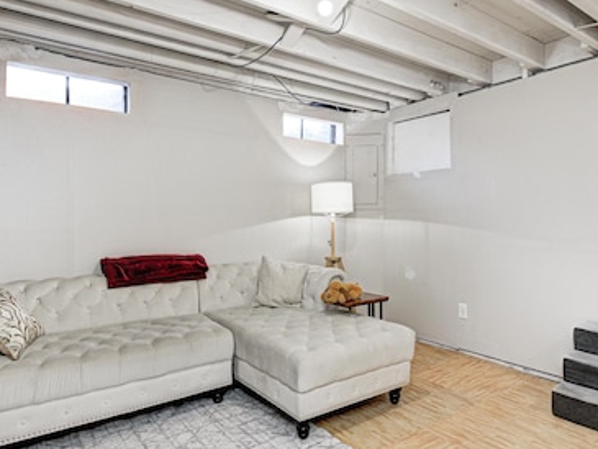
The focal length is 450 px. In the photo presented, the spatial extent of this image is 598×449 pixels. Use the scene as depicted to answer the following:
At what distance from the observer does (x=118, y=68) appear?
3544 mm

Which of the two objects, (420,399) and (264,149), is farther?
(264,149)

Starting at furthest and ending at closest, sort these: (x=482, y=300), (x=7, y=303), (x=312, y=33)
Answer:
(x=482, y=300), (x=312, y=33), (x=7, y=303)

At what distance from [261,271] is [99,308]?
129 cm

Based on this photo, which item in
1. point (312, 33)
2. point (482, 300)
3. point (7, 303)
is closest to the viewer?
point (7, 303)

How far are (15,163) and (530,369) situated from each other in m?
4.13

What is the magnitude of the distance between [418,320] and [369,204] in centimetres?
135

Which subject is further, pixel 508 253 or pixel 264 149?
pixel 264 149

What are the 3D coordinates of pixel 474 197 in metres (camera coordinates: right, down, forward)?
(1.56, -0.24, 3.87)

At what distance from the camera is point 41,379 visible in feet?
7.81

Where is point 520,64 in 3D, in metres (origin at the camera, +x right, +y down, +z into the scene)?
(1.77, -1.27, 3.47)

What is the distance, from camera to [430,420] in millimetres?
2755

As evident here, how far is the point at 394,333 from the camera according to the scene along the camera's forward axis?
289 centimetres

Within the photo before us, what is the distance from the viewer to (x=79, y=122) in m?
3.39

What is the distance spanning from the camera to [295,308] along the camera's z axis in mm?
3615

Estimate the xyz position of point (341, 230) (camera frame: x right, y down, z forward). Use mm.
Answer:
(507, 64, 5138)

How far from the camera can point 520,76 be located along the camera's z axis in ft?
11.7

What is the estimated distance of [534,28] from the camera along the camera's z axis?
3.12 metres

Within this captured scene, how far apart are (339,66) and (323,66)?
0.30m

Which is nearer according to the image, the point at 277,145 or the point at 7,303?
the point at 7,303

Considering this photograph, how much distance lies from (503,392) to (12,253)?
11.8ft

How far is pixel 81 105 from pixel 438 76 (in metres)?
3.07

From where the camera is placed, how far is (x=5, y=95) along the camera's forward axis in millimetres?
3136
